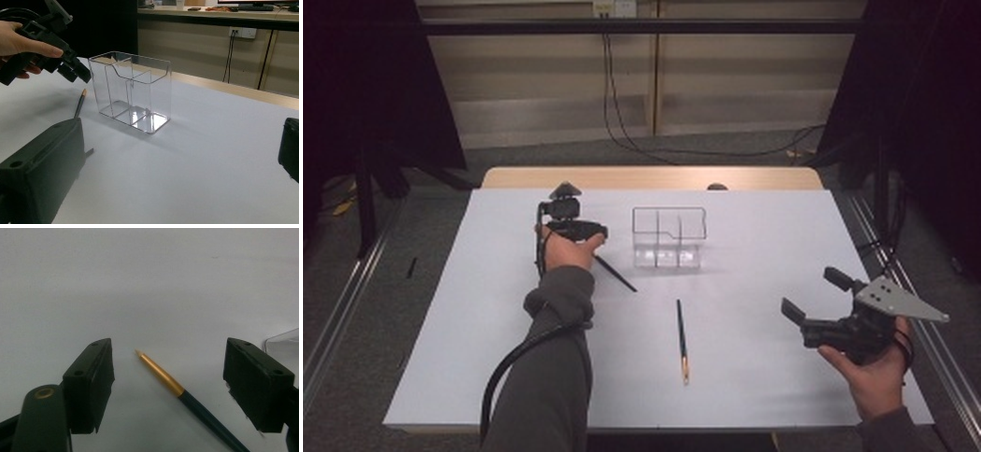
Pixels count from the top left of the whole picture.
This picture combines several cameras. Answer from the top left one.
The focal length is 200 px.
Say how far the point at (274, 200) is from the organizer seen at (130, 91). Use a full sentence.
distance from the point at (274, 200) to the organizer seen at (130, 91) is roughly 22 cm
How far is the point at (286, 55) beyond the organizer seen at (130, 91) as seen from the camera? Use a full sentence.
Compared with the organizer seen at (130, 91), the point at (286, 55) is farther from the lens by 96 cm.
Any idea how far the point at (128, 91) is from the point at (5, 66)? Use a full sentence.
From the point at (128, 91) to the point at (5, 66) it is 21 cm.
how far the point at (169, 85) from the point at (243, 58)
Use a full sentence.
Measured in 3D, the distance from the point at (169, 85) to the point at (243, 58) is 131 cm.
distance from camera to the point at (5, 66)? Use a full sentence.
The estimated depth of the point at (5, 66) from the camera is 34 cm.
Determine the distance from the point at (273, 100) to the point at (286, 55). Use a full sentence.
Measured point to point, the point at (273, 100) and the point at (286, 55) are 109 cm apart.
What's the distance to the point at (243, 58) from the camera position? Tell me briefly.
The point at (243, 58) is at a depth of 140 cm.
